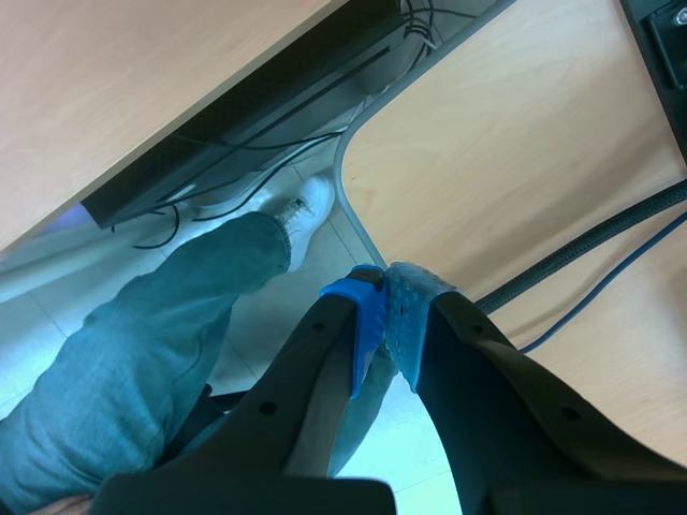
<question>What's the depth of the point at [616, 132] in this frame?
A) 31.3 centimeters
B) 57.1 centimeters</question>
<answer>A)</answer>
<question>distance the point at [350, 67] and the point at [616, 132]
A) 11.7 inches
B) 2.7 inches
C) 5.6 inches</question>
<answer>A)</answer>
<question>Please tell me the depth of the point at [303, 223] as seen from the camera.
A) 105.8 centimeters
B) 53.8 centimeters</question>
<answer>A)</answer>
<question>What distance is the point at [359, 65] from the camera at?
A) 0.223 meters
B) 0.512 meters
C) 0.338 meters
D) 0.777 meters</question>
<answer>B)</answer>
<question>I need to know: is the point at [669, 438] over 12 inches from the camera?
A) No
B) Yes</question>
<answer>B)</answer>
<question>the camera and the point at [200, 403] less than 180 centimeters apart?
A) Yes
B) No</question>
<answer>A)</answer>
